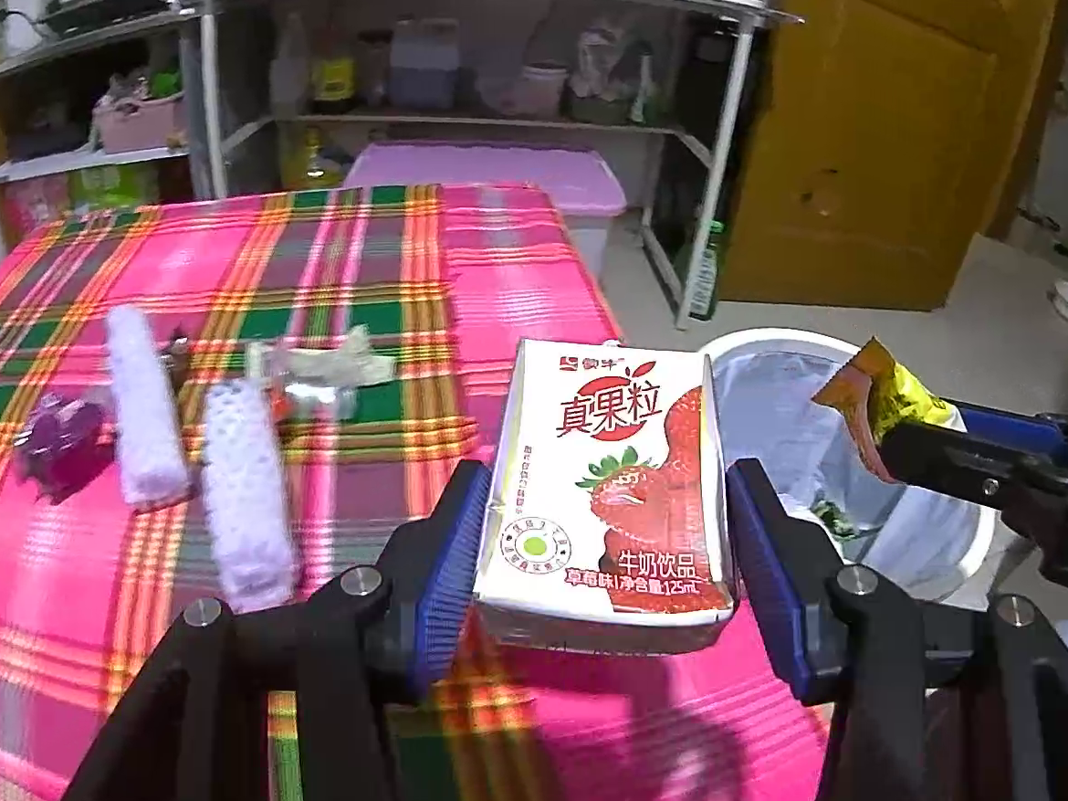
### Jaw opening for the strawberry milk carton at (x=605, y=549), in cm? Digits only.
4.9

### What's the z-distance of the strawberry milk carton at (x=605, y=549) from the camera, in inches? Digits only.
4.1

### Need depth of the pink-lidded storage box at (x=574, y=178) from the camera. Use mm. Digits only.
1106

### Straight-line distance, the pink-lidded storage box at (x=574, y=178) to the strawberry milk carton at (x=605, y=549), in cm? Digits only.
106.0

